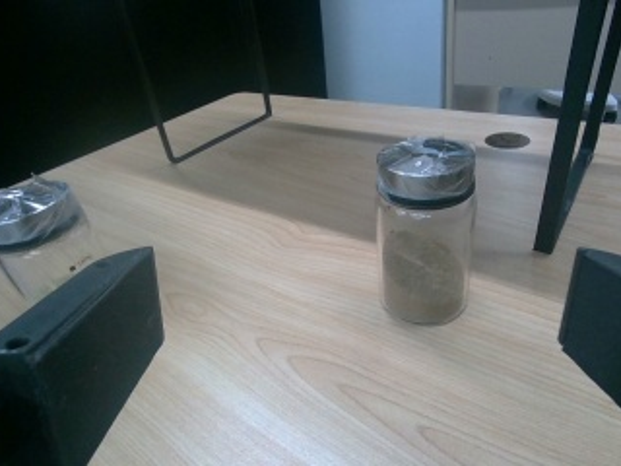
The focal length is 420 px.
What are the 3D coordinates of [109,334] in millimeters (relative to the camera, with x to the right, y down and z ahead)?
(-34, 17, 72)

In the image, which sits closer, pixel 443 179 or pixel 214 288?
pixel 443 179

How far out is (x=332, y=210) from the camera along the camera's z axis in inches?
18.65

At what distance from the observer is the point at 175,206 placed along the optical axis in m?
0.549

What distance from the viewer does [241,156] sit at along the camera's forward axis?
66.7 centimetres

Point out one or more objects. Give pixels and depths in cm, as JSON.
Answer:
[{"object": "powder jar", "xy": [425, 233], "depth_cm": 26.1}]

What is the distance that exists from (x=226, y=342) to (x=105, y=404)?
261mm

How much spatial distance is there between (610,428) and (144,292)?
0.823 ft

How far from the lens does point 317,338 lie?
0.312m

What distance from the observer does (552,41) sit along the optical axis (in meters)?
1.432

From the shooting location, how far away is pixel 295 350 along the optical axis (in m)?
0.305

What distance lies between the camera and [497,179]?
471 millimetres

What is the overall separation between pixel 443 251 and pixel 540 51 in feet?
5.100

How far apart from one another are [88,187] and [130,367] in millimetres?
658

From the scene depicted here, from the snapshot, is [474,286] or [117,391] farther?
[474,286]

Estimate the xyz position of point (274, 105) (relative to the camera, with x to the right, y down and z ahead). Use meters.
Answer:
(-0.075, -0.268, 0.895)

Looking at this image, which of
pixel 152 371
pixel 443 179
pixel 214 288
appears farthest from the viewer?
pixel 214 288

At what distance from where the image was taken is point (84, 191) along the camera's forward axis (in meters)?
0.642
